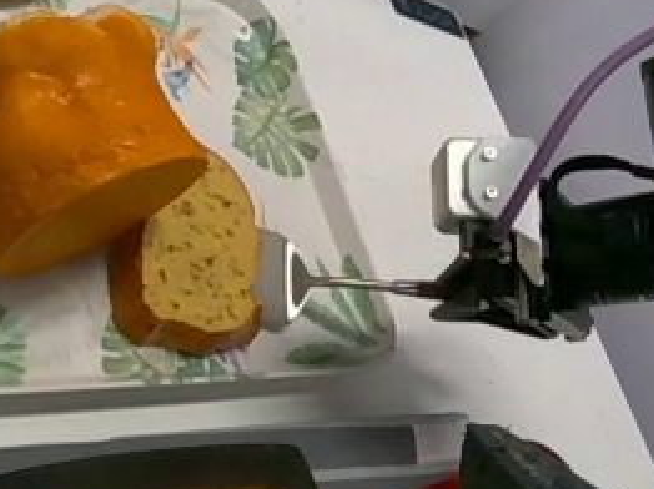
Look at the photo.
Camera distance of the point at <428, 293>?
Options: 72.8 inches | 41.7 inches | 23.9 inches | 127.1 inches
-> 23.9 inches
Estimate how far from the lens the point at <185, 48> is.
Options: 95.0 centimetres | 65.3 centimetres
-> 65.3 centimetres
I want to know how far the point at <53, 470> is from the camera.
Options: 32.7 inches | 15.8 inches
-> 15.8 inches
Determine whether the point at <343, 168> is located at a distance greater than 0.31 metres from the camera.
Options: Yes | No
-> Yes
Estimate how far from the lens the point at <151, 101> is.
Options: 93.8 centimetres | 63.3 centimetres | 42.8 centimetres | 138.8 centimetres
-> 42.8 centimetres
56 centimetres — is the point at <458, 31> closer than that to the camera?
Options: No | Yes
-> No
